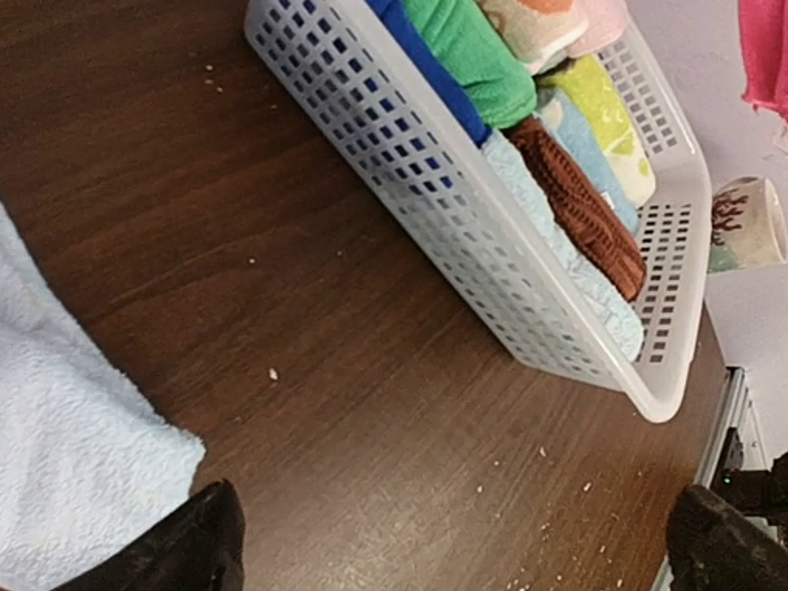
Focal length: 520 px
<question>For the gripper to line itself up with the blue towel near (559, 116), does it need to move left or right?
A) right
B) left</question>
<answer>A</answer>
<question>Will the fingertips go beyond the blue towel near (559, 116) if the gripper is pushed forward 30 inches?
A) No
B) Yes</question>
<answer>B</answer>
